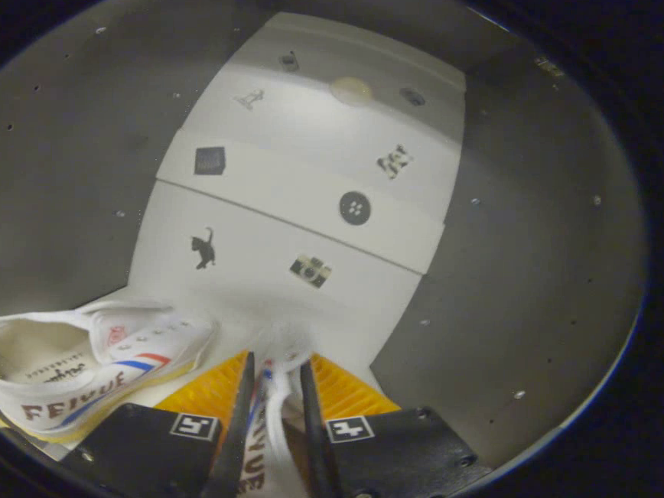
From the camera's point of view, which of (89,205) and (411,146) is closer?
(89,205)

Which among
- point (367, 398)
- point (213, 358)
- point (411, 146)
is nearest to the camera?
point (367, 398)

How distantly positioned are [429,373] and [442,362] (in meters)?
0.019

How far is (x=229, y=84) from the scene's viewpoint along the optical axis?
0.231m

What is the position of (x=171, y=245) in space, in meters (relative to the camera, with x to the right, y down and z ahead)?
(-0.180, -0.006, 0.243)

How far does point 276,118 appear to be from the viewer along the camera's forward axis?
0.249 m

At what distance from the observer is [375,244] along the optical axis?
28.4 centimetres

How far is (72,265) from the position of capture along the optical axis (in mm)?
129

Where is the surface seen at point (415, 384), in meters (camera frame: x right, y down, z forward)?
(0.090, 0.146, 0.202)

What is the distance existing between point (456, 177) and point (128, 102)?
1.231 ft

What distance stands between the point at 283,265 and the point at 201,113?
23.4 centimetres

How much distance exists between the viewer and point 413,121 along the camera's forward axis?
28.2 centimetres

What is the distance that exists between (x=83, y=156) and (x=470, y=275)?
1.146 feet

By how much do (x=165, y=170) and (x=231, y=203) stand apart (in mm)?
96

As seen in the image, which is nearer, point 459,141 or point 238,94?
point 238,94

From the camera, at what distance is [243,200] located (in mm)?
252

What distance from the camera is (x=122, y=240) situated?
0.202 meters

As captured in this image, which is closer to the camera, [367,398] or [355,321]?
[367,398]

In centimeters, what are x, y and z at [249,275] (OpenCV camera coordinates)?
(-9.0, 3.4, 26.3)

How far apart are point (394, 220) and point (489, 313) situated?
0.161m

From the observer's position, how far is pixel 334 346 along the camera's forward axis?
290 millimetres

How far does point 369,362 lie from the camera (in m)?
0.299

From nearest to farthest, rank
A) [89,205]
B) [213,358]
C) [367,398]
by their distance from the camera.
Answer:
[367,398] < [89,205] < [213,358]
